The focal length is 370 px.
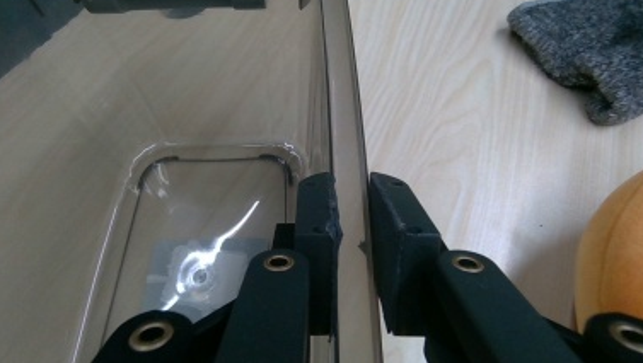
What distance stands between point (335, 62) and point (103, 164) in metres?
0.20

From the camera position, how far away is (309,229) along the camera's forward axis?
0.07 m

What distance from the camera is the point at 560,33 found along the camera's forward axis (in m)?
0.29

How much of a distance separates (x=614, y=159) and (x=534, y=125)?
0.06 metres

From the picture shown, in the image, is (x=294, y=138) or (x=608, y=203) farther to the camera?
(x=294, y=138)

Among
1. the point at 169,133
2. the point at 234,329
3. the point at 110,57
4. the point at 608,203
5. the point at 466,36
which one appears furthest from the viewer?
the point at 466,36

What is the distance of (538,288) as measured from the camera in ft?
0.70

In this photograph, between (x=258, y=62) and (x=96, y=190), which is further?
(x=96, y=190)

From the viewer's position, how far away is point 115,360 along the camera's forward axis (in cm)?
5.1

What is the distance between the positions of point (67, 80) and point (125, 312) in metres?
0.13

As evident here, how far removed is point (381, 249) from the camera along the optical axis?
7.9cm

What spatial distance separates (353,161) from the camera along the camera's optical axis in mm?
90

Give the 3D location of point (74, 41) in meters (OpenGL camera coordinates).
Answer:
(-0.129, 0.073, -0.189)

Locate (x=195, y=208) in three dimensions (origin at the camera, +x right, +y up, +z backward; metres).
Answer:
(-0.082, -0.018, -0.240)

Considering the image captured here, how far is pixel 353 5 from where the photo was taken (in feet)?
1.13

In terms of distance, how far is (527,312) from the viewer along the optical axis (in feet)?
0.19

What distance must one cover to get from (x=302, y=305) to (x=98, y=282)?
0.21 meters

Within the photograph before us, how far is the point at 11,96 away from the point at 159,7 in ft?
0.27

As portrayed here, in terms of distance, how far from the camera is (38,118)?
0.19 m

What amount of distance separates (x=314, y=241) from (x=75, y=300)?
19.8 centimetres

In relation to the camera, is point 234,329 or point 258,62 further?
point 258,62

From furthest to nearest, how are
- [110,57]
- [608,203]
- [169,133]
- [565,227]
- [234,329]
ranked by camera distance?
[169,133] > [565,227] > [110,57] > [608,203] > [234,329]

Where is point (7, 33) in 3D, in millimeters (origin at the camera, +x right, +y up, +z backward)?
(-144, 68, -166)
